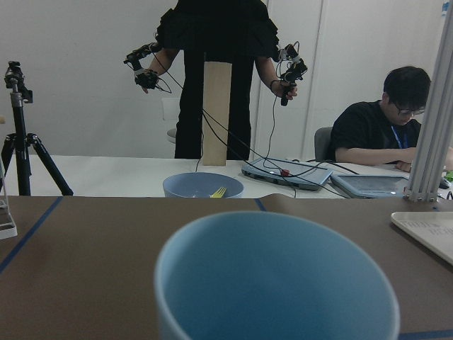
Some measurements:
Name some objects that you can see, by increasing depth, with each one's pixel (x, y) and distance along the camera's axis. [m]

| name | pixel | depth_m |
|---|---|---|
| white wire rack | [8, 227] | 0.503 |
| white tray | [433, 229] | 0.622 |
| black tripod | [20, 141] | 0.749 |
| yellow fork | [219, 193] | 0.857 |
| blue bowl | [194, 184] | 0.864 |
| gray chair | [322, 136] | 1.699 |

